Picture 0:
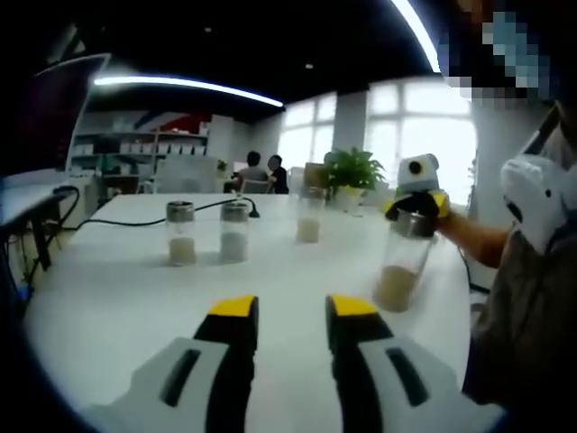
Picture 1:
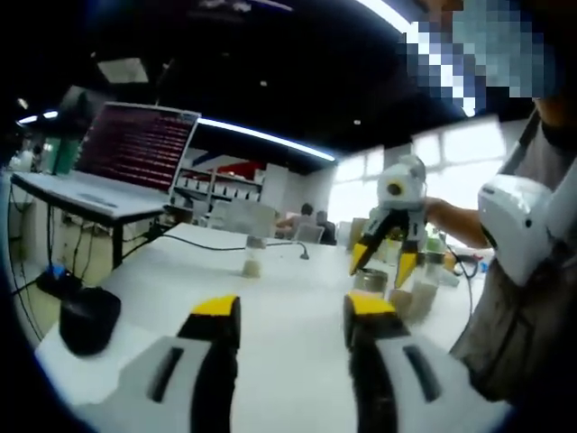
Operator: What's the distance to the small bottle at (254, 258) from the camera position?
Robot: 40.6cm
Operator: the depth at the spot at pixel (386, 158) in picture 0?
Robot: 240.8cm
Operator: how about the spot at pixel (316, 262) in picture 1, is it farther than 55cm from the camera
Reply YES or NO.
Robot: YES
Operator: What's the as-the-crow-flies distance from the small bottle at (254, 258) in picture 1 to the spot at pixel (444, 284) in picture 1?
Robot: 70.0cm
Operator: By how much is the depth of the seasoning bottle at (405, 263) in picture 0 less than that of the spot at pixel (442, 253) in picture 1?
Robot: 11.0cm
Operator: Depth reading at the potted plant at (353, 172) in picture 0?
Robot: 104.2cm
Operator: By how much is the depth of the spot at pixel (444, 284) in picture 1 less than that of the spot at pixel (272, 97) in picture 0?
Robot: 341.5cm
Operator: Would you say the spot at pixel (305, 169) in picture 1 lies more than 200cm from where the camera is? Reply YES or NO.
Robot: YES
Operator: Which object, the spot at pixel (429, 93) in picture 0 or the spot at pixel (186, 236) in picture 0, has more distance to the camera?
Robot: the spot at pixel (429, 93) in picture 0
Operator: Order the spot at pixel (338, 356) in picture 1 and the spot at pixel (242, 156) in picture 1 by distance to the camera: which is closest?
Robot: the spot at pixel (338, 356) in picture 1
